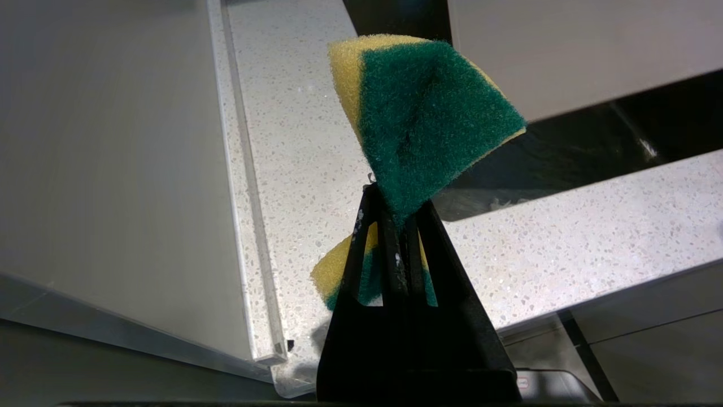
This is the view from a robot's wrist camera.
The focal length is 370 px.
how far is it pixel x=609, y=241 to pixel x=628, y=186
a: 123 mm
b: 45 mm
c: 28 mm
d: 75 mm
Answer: d
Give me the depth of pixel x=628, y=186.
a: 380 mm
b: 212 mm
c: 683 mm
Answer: a
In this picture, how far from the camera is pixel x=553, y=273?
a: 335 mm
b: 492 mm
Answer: a
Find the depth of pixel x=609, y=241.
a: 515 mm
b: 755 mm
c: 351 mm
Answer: c
